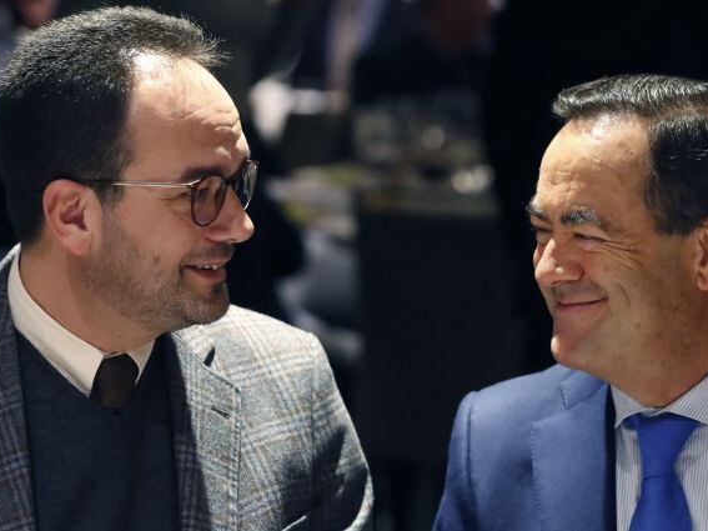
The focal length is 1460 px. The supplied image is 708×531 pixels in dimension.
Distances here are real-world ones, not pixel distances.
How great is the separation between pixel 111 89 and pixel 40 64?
0.42 feet

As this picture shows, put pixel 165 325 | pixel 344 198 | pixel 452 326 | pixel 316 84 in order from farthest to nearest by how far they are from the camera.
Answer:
pixel 316 84 → pixel 344 198 → pixel 452 326 → pixel 165 325

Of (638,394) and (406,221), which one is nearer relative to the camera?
(638,394)

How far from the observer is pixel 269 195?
426 centimetres

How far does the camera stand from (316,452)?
8.72 ft

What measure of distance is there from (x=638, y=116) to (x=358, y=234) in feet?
10.7

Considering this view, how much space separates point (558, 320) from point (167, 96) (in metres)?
0.77

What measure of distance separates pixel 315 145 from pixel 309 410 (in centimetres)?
623

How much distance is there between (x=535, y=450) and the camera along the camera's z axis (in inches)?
105

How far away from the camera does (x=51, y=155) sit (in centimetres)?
249

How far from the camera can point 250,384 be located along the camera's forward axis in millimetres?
2671

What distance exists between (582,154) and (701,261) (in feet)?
0.93

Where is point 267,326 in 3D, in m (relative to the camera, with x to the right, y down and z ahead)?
(-0.16, 0.12, 2.78)

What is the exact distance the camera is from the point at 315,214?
6.80 m

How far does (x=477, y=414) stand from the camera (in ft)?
8.98

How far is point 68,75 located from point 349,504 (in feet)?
3.01

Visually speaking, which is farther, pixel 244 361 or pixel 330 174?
pixel 330 174

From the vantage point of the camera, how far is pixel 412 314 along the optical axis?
18.4 ft

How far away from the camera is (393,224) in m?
5.65

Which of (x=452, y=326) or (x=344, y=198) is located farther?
(x=344, y=198)

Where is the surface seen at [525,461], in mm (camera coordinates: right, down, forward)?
(312, 358, 2668)

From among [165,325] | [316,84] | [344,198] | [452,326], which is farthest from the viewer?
[316,84]

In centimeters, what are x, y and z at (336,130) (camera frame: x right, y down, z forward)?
(-11, -81, 881)
